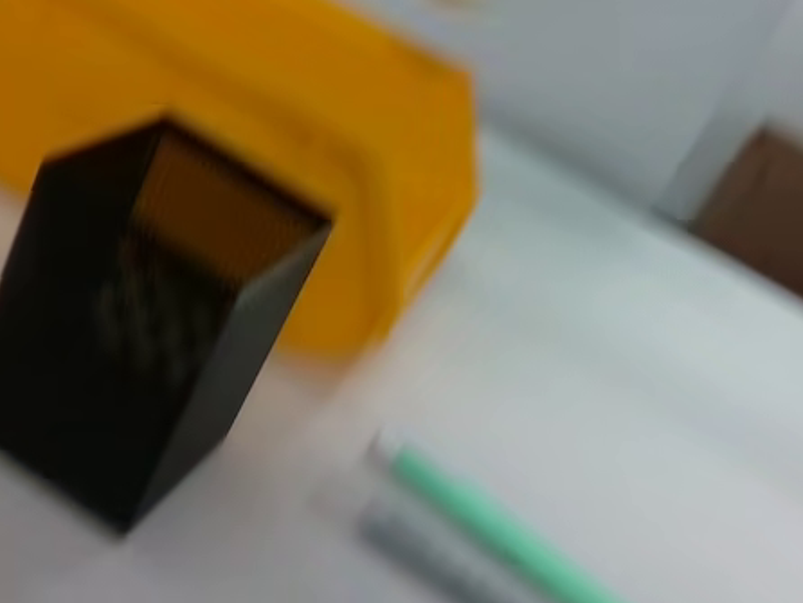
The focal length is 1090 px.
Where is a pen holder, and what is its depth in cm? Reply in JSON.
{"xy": [139, 301], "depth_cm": 32.2}
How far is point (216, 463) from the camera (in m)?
0.40
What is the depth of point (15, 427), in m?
0.35
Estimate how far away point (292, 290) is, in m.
0.37
